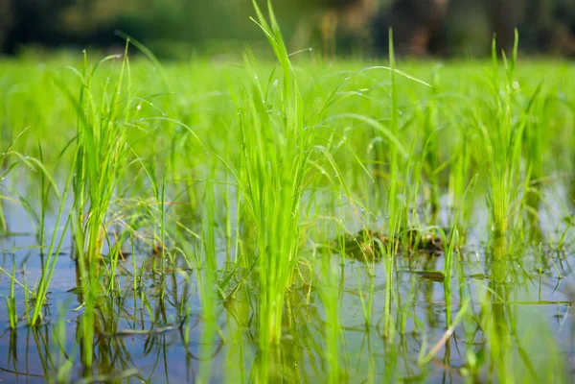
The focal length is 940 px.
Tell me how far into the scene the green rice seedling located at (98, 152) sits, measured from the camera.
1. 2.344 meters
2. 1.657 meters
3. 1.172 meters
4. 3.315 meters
3
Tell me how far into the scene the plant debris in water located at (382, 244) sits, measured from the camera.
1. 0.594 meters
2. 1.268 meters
2
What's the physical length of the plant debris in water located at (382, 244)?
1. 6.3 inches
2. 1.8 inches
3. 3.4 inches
1
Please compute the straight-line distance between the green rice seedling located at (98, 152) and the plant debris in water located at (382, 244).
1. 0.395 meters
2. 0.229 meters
1
